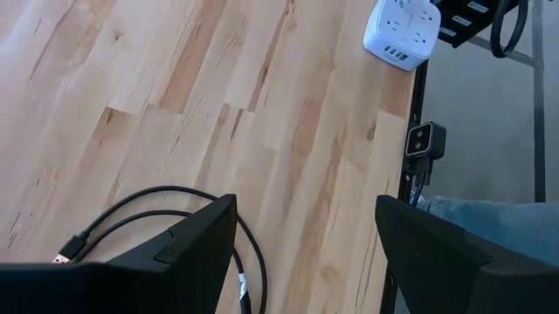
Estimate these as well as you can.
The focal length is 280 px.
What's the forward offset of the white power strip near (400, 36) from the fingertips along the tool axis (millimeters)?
Approx. 362 mm.

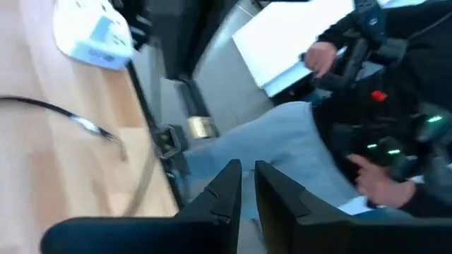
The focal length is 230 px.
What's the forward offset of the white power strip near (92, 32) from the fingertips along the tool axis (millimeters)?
Approx. 263 mm.

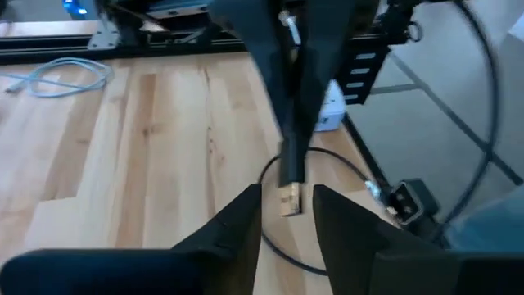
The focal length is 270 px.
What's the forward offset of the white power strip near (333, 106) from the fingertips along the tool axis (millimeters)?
Approx. 327 mm.

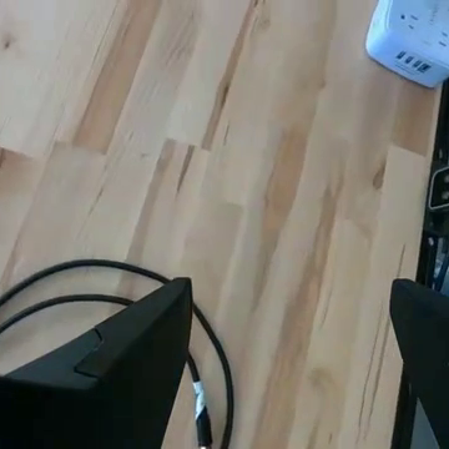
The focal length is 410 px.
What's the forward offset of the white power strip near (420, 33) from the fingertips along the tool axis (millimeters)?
Approx. 364 mm.

